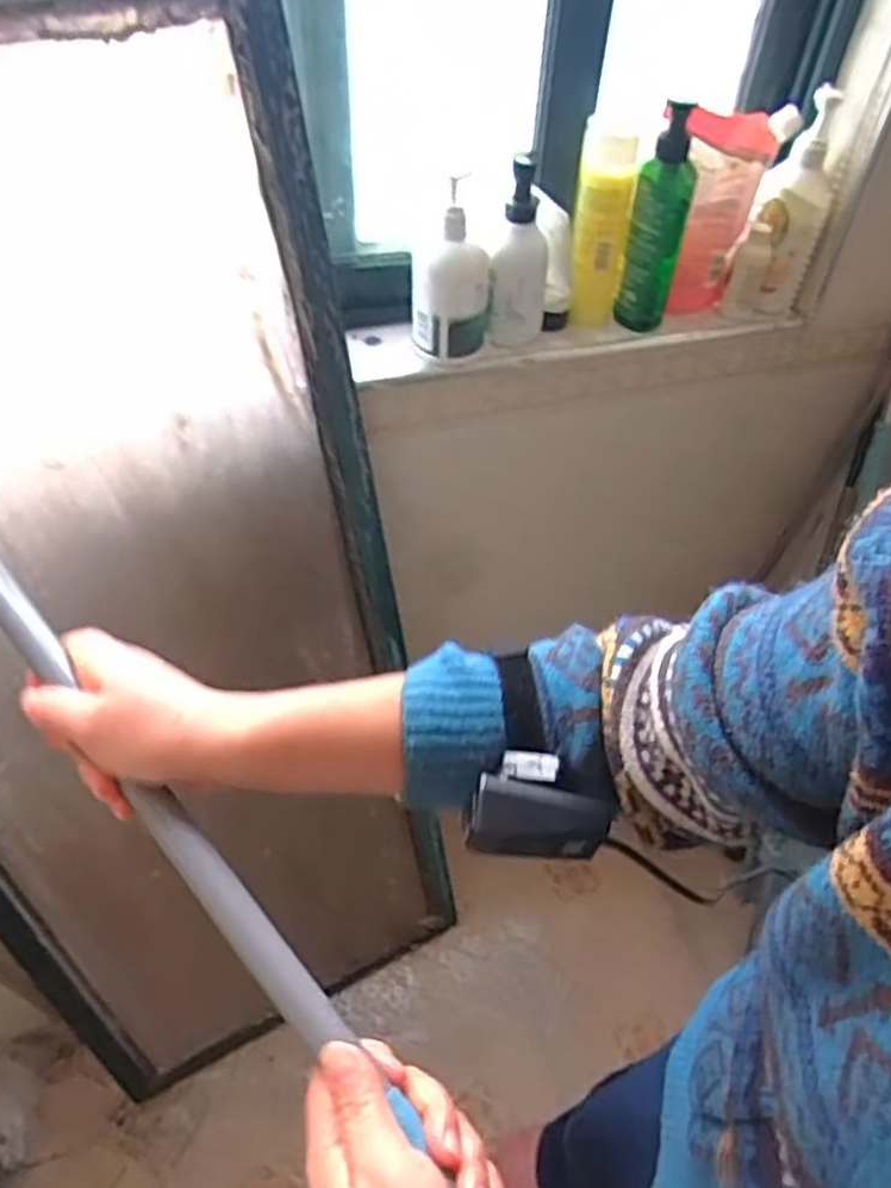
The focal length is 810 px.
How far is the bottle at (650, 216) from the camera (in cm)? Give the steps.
Edge pixels: (682, 101), (636, 332)
Physical size ~ 25.9 cm
Apparent size = sqrt((682 - 636)**2 + (332 - 101)**2) = 236 px
Depth = focal length * physical size / apparent size = 810 * 25.9 / 236 = 88.9 cm
